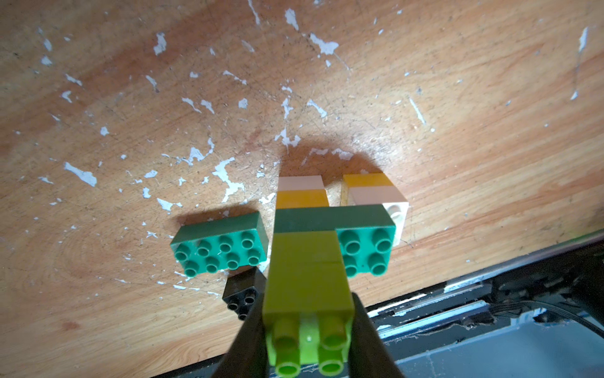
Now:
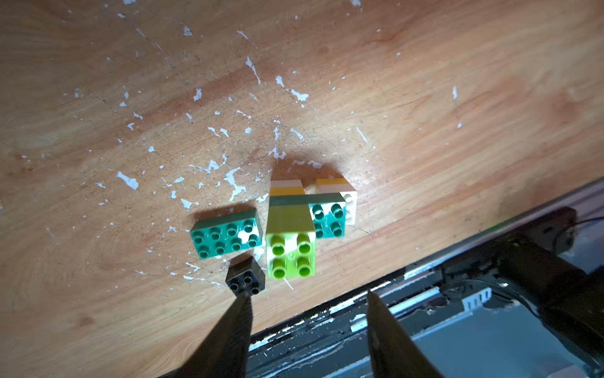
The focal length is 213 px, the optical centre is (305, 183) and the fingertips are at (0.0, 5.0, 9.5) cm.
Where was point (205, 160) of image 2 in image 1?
[184, 147]
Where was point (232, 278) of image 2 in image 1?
[230, 295]
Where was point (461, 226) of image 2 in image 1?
[533, 237]
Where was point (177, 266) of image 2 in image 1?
[165, 275]
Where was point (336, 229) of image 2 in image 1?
[377, 265]
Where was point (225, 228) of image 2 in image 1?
[217, 241]
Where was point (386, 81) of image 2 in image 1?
[470, 18]
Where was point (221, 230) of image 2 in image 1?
[212, 243]
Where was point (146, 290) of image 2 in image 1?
[132, 298]
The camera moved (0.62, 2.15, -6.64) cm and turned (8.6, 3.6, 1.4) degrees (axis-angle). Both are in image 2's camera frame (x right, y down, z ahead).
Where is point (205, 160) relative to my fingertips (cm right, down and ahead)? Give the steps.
Match in image 1: (184, 147)
Lens distortion: small
Corrected for the turn = (184, 147) rotated by (-8.6, -3.6, -1.4) degrees = (167, 182)
Shift in x = 167 - 205 = -38 px
Pixels from centre = 167 - 305 = -138 px
Depth = (focal length · move right - pixels from centre · move ahead) / shift = (213 · 0.62 - (-138) · (-6.64)) / (-38) = (132.06 - 916.32) / (-38) = -784.26 / (-38) = 20.6 cm
Right of the camera = (x - centre x) · depth / focal length = (205 - 305) · 20.6 / 213 = -9.7 cm
Down from the camera = (y - centre y) · depth / focal length = (160 - 183) · 20.6 / 213 = -2.2 cm
Offset = (right, down, depth) - fingertips = (-9.7, -2.2, 20.6) - (0.0, 5.0, 9.5) = (-9.7, -7.2, 11.1) cm
Is that point where the fingertips would close? no
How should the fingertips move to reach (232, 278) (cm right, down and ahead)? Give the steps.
Match in image 1: (230, 295)
Lens distortion: small
Corrected for the turn = (230, 295) rotated by (-8.6, -3.6, -1.4) degrees = (210, 346)
Shift in y = 346 - 278 = 68 px
Pixels from centre = 346 - 183 = 163 px
Depth = (focal length · move down - pixels from centre · move ahead) / shift = (213 · 2.15 - 163 · (-6.64)) / 68 = (457.95 - (-1082.32)) / 68 = 1540.27 / 68 = 22.7 cm
Right of the camera ≈ -7.8 cm
Down from the camera ≈ 9.5 cm
Offset = (right, down, depth) - fingertips = (-7.8, 9.5, 22.7) - (0.0, 5.0, 9.5) = (-7.8, 4.5, 13.2) cm
Is that point where the fingertips would close? no
